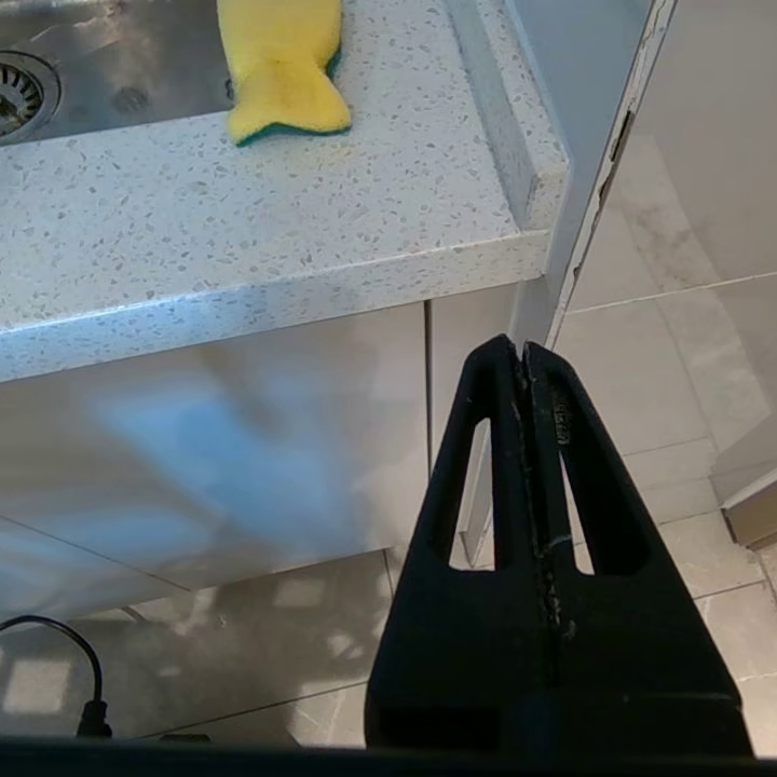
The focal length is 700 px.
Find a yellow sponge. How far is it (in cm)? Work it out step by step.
Pixel: (282, 65)
Edge pixels: (228, 72), (332, 64)
Apparent size = sqrt((332 - 228)^2 + (72 - 64)^2) = 104 px
Physical size: about 4.9 cm
Depth = focal length * physical size / apparent size = 700 * 4.9 / 104 = 33.0 cm
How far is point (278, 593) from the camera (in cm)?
101.2
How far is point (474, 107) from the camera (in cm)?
33.4
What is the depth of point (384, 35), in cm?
35.5
